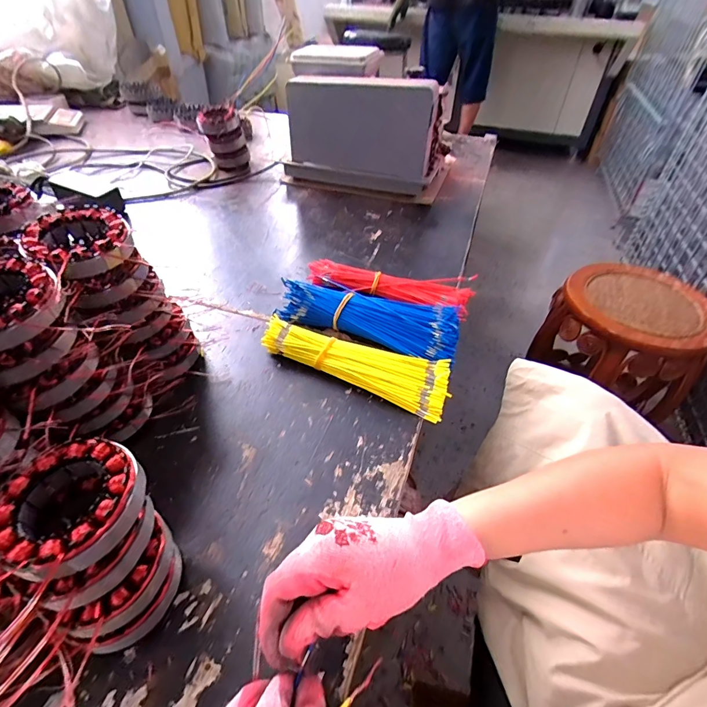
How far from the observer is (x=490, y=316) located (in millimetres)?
1399

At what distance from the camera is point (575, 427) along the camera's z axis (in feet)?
1.460

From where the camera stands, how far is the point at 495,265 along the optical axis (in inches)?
59.34

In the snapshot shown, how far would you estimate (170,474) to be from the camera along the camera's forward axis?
403mm

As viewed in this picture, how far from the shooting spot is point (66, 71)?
117.6cm

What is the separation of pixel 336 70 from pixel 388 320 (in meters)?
0.630

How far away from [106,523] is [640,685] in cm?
44.4

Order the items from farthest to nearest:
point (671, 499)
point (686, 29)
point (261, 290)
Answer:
point (686, 29)
point (261, 290)
point (671, 499)

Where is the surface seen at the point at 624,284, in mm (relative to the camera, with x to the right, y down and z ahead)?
(628, -159, 925)

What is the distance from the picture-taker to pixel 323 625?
9.92 inches

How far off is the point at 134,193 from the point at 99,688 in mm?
889

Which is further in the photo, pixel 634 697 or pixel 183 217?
pixel 183 217

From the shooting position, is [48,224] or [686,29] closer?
[48,224]

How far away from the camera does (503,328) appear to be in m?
1.388

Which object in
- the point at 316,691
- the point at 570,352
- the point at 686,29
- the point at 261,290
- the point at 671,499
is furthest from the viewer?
the point at 686,29

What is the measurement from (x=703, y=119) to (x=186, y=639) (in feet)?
5.299

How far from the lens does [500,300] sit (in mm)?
1484

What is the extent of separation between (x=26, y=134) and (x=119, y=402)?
41.47 inches

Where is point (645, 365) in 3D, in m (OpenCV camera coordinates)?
(0.593, 0.025, 0.811)

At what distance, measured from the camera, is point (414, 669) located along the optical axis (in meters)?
0.741

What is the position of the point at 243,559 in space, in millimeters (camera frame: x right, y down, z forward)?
(-96, 180, 348)

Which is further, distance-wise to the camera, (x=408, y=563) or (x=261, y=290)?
(x=261, y=290)

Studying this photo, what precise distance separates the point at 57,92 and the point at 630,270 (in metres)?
1.707
